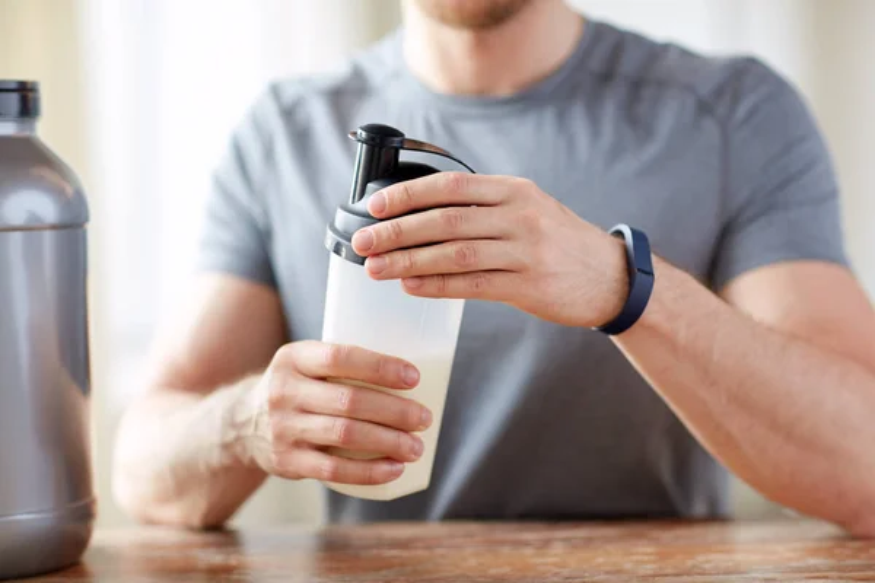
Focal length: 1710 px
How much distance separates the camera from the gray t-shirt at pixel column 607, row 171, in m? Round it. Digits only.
1.42

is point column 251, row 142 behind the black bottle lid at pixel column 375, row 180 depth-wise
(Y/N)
Y.

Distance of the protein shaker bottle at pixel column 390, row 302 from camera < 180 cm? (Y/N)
Y.

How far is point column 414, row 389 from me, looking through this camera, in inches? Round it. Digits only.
40

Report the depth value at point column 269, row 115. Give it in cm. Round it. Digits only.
153

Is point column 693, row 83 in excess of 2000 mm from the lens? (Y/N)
N.

